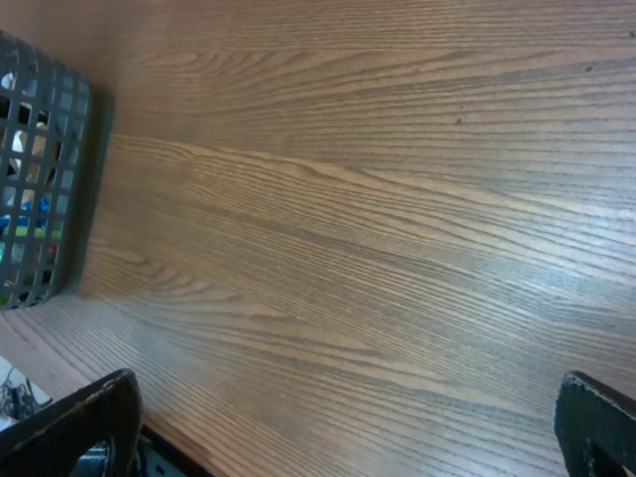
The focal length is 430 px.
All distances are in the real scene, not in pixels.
The estimated distance from pixel (335, 45) to pixel (149, 64) is 33.1 cm.
The extra depth of pixel (149, 64) over pixel (235, 272) is 13.7 cm.
Measured in 3D, the distance from pixel (68, 408) to pixel (407, 86) is 39.4 cm.
Measured in 3D, the distance from pixel (247, 213) to pixel (235, 272) is 6.9 cm.
